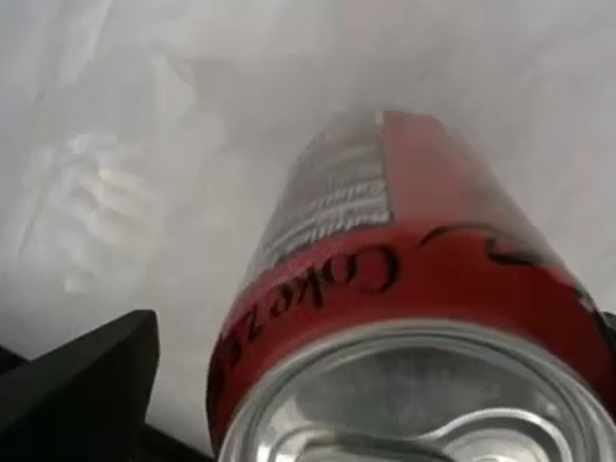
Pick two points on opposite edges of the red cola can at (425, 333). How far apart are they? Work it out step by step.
Real size ≈ 5.3 cm
Edges: (221, 333), (604, 333)
Size in pixels = 604 − 221 = 383 px
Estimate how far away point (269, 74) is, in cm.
17.8
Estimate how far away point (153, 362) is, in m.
0.110
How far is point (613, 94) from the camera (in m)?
0.170
